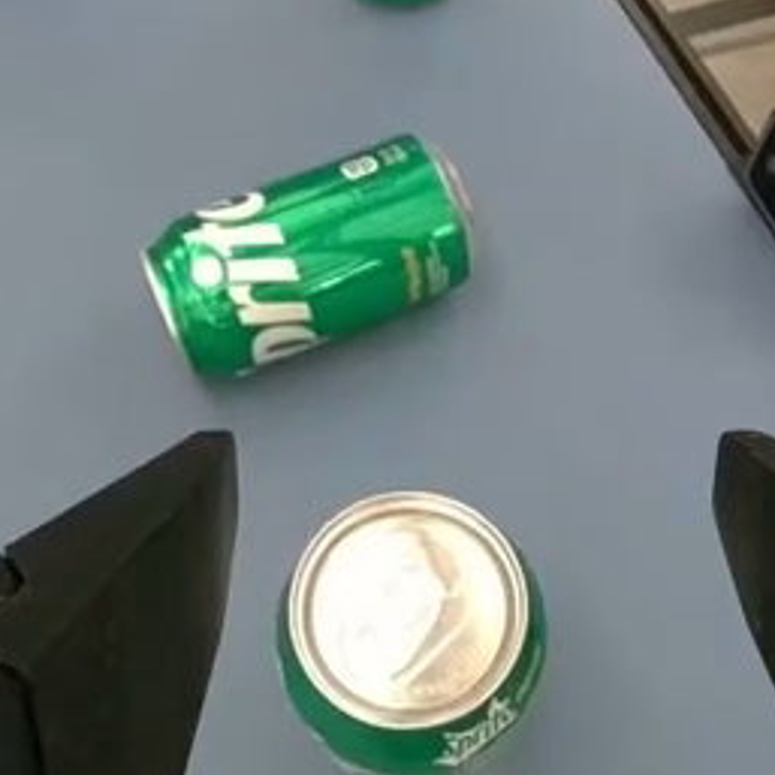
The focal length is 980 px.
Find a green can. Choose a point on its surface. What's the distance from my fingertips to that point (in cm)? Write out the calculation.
Where the fingertips would meet: at (476, 476), depth ≈ 11.0 cm
Green can: at (306, 260), depth ≈ 36.3 cm
Ahead = object depth - fingertip depth = 36.3 - 11.0 = 25.3 cm
Right of the fingertips ≈ -4.0 cm
Down from the fingertips ≈ -3.5 cm
Straight-line distance = √(ahead² + right² + down²) = √(25.3² + (-4.0)² + (-3.5)²) = 25.9 cm
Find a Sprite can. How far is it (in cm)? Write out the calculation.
Pixel: (414, 607)
Opposite edges: (282, 610), (530, 693)
Apparent size = √((530 - 282)² + (693 - 610)²) = 262 px
Real size ≈ 6.0 cm
Depth = focal length × real size / apparent size = 980 × 6.0 / 262 = 22.4 cm
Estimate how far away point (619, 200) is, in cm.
45.3
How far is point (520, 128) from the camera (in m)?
0.48
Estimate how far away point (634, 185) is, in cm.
45.9
